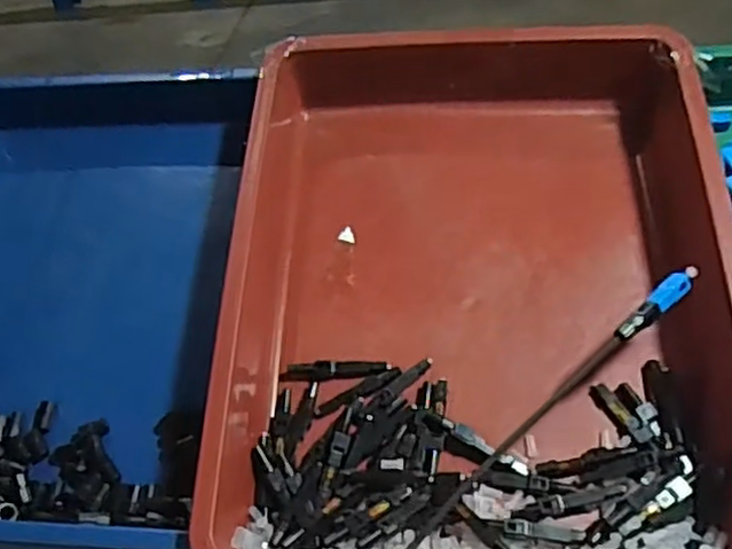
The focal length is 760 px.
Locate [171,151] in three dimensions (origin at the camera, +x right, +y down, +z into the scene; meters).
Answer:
(-0.137, -0.085, 0.525)

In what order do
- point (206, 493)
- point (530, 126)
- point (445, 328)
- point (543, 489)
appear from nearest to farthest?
point (206, 493), point (543, 489), point (445, 328), point (530, 126)

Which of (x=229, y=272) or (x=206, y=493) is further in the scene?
(x=229, y=272)

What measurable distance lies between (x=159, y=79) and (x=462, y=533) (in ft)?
1.174

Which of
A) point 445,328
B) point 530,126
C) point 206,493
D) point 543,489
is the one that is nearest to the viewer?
point 206,493

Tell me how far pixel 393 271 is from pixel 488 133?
0.410ft

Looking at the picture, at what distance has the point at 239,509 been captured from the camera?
0.386 meters

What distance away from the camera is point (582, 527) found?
1.234 ft

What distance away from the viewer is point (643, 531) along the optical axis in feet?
1.210

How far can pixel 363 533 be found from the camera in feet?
1.205

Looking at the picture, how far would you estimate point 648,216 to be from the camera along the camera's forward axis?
1.567ft

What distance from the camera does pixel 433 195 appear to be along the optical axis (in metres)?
0.498

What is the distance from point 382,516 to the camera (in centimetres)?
37.4

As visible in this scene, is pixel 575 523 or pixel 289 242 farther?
pixel 289 242

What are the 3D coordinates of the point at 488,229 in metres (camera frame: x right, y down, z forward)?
(0.075, -0.027, 0.484)

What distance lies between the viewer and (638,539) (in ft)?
1.193

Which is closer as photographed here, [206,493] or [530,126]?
[206,493]

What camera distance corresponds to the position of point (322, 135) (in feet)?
1.723

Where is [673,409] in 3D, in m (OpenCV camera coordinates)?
(0.156, 0.070, 0.402)

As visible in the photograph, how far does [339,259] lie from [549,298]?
0.127 metres

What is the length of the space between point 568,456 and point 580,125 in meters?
0.230

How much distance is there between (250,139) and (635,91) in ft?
0.800

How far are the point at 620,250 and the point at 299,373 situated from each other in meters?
0.204
